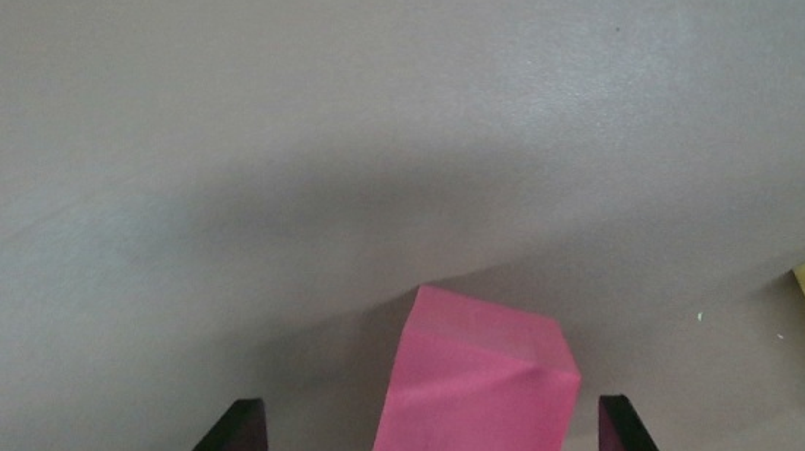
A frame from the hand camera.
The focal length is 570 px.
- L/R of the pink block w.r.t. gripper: right
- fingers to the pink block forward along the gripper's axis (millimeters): 18
